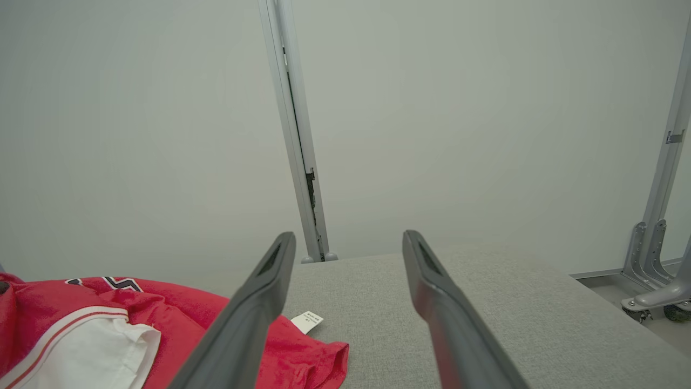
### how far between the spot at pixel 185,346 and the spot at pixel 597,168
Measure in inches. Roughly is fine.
39 in

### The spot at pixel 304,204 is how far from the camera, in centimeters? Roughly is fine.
75 cm

